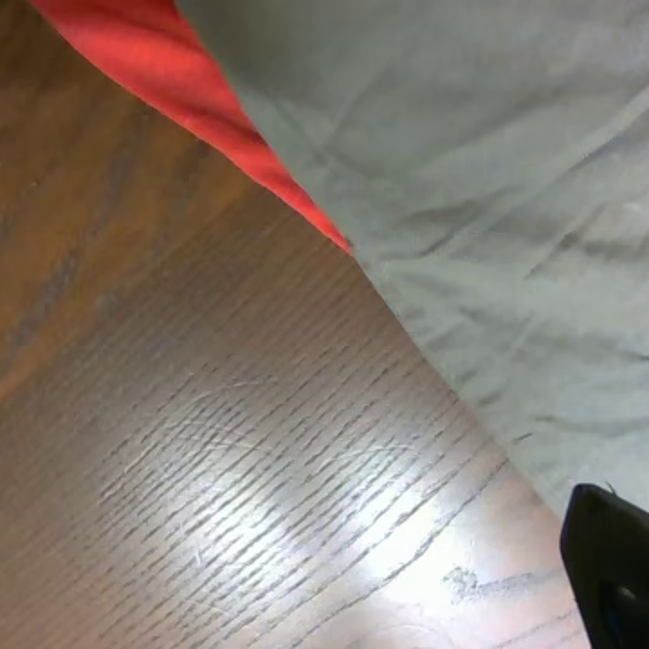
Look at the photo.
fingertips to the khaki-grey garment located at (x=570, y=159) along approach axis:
13 cm
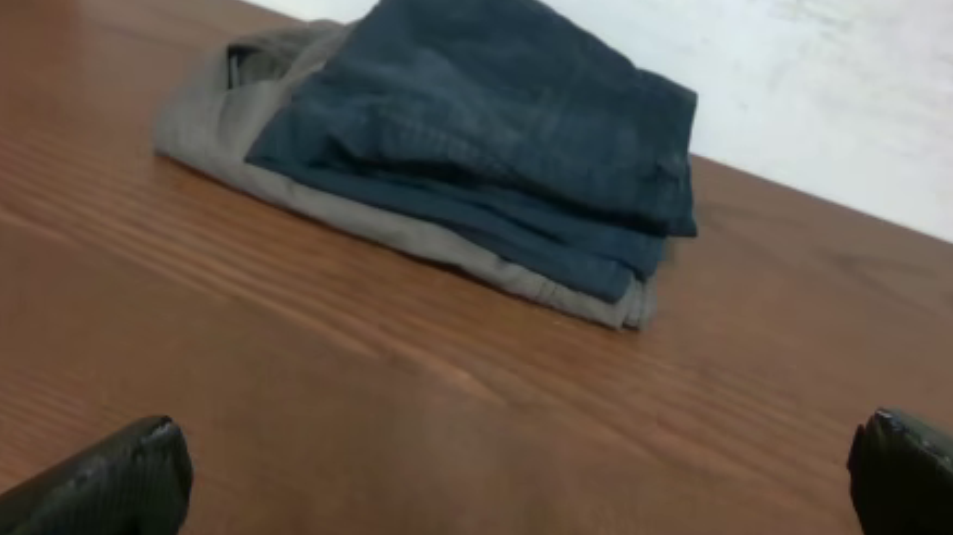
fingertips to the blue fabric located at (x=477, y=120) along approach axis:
30 cm
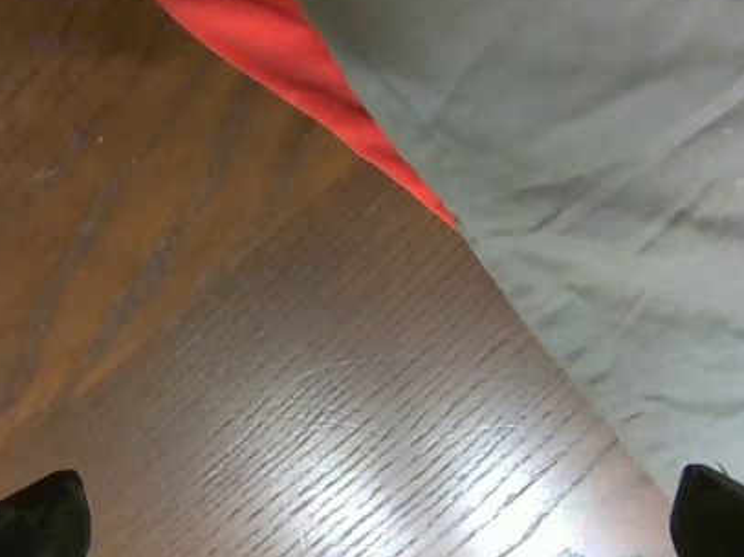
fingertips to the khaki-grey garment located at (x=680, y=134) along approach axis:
13 cm
